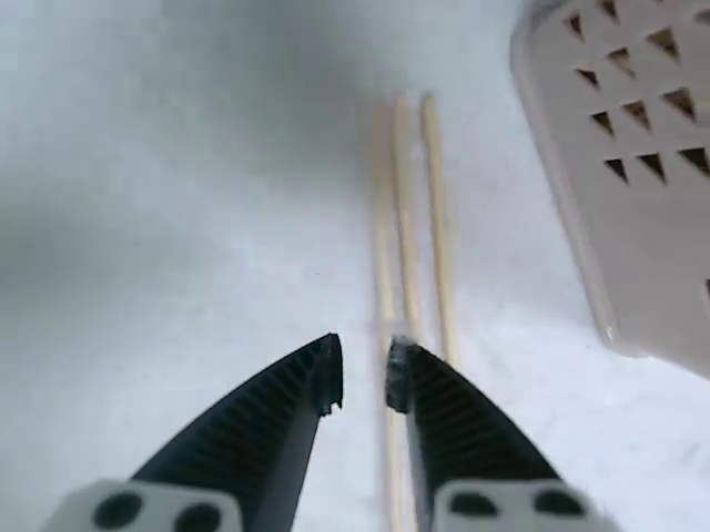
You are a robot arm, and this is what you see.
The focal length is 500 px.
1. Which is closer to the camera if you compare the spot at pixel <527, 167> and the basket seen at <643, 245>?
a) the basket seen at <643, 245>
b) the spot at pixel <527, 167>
a
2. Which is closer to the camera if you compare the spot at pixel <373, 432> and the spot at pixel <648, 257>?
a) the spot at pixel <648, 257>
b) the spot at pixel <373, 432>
a
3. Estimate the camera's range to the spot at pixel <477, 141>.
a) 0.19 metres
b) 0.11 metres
a
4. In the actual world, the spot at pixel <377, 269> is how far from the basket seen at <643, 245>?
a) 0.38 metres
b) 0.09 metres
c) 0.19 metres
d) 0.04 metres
b
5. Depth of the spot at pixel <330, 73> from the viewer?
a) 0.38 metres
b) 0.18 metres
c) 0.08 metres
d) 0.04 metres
b
